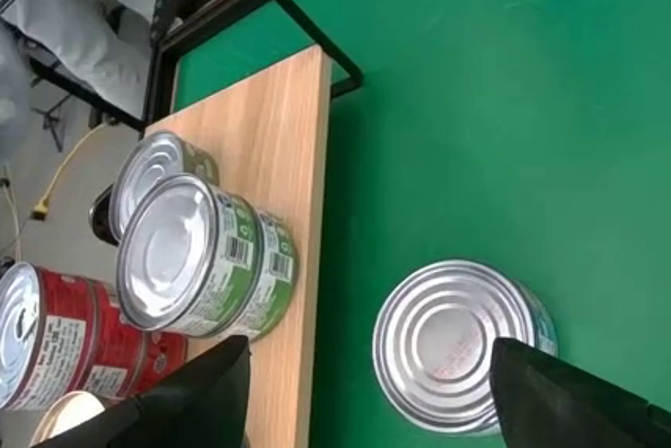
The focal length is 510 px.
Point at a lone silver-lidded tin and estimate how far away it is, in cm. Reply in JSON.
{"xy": [459, 343], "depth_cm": 23.8}
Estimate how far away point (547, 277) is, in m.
0.251
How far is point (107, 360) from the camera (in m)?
0.292
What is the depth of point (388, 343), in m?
0.258
